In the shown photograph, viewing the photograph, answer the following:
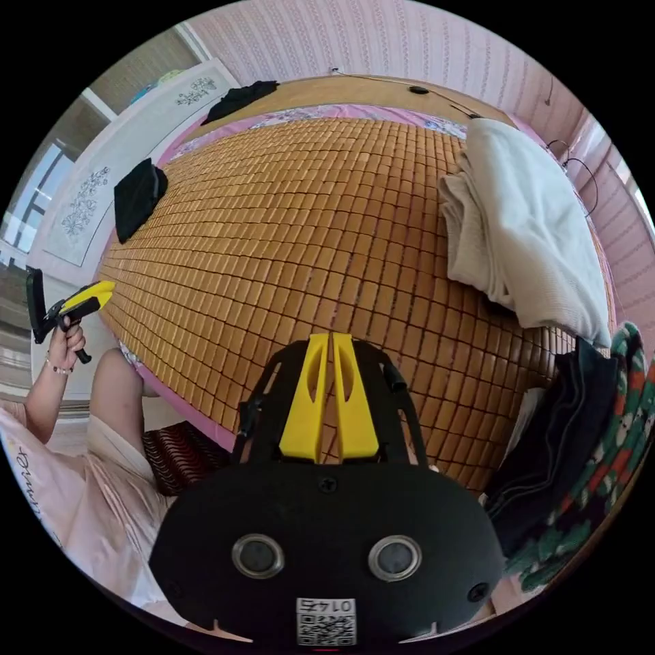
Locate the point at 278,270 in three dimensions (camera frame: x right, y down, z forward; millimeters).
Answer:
(-83, -112, 318)

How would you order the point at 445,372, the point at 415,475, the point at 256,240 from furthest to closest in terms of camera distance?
the point at 256,240
the point at 445,372
the point at 415,475

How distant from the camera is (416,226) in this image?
28.6 centimetres

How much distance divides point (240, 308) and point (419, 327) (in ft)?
0.986

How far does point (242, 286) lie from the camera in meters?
0.330

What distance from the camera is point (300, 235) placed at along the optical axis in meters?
0.322

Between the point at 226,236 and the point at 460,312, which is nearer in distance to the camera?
the point at 460,312

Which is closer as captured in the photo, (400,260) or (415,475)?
(415,475)

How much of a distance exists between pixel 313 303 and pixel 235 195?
0.391 m

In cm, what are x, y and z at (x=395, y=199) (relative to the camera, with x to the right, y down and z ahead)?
(13.5, -26.0, 30.1)

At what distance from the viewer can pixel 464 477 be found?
207mm

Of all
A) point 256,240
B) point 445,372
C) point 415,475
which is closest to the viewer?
point 415,475

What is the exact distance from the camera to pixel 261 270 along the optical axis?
327 mm

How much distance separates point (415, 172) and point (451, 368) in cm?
41.5

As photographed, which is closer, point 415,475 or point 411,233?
point 415,475

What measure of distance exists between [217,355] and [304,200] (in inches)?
13.79

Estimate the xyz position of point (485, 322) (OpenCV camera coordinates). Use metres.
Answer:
(0.254, -0.019, 0.240)

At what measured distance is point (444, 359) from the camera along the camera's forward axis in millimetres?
246

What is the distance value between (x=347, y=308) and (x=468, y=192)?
0.275 meters

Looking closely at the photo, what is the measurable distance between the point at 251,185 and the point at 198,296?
314 mm

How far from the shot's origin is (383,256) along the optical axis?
0.287 metres

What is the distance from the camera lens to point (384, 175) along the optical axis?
0.316 m

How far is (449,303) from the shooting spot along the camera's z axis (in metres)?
0.256
